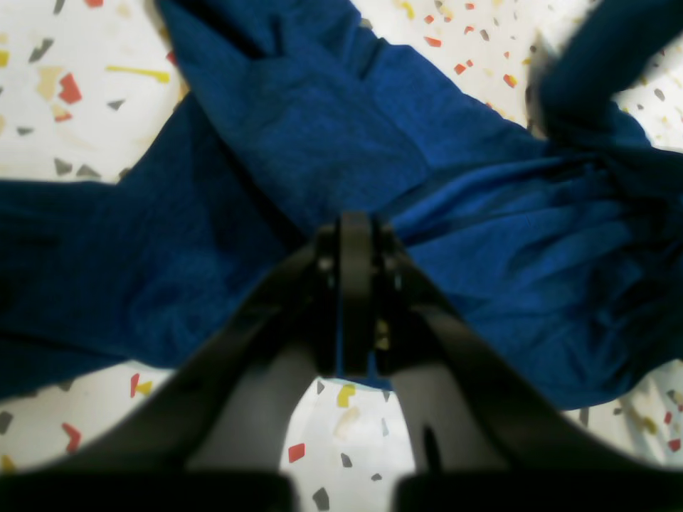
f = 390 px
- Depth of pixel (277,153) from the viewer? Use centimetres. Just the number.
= 20.7
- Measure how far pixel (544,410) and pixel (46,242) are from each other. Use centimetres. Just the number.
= 19.7
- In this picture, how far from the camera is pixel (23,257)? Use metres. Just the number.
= 0.167
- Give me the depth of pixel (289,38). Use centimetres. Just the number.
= 23.0
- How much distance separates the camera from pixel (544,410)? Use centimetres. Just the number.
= 5.6
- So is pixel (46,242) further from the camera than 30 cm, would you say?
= No.
